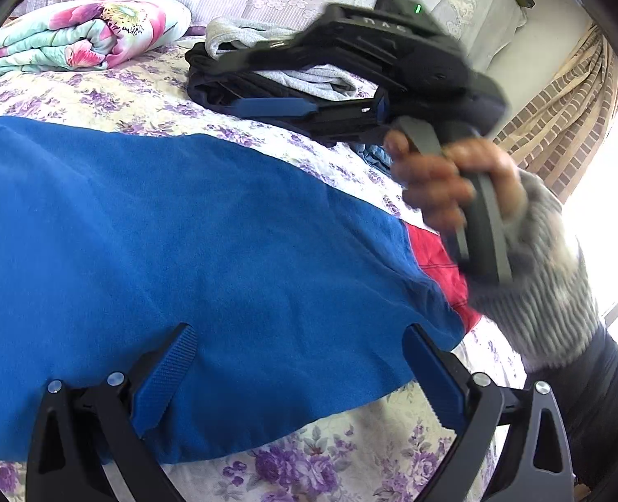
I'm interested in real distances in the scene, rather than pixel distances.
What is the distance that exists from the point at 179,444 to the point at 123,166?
0.505ft

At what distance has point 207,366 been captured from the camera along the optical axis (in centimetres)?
9.4

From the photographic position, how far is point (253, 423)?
0.280ft

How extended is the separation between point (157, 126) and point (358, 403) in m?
0.27

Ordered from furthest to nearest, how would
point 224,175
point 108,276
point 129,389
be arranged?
1. point 224,175
2. point 108,276
3. point 129,389

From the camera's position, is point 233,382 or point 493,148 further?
point 493,148

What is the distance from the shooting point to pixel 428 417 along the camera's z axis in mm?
136

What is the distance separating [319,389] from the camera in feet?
0.36

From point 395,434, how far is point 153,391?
0.13 m

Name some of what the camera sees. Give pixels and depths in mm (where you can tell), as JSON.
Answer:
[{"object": "flowered bed", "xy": [327, 482]}, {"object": "blue pants", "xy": [188, 249], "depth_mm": 122}]

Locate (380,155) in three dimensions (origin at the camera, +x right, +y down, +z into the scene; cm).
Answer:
(13.9, -18.6, 45.2)

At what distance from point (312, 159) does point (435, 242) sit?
19.0 cm

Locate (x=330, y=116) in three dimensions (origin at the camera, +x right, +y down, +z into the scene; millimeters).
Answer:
(16, -99, 167)

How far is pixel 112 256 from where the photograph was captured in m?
0.09

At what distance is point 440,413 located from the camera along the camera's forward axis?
0.221ft

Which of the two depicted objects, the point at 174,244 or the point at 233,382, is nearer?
the point at 233,382

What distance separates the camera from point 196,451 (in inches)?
2.62

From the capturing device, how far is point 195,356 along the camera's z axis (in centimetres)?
9.5
